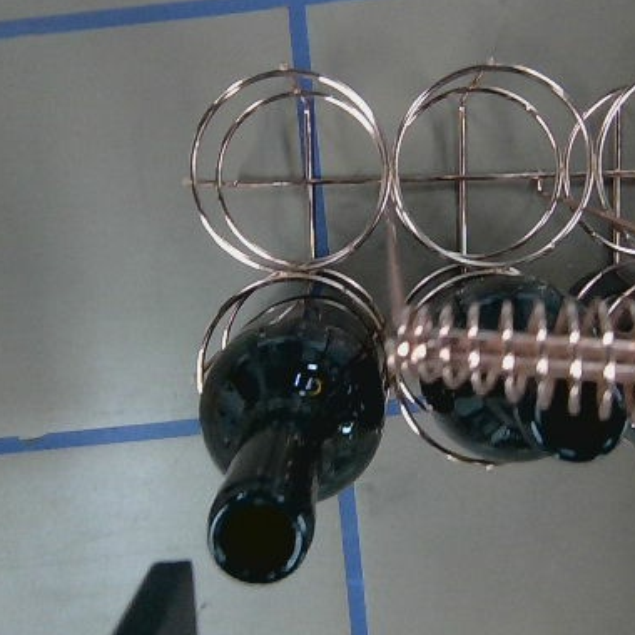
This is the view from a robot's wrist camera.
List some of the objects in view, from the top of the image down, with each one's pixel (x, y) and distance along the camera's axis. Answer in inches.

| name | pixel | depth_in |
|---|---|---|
| dark glass bottle | [293, 406] | 9.8 |
| dark glass bottle | [490, 426] | 11.0 |

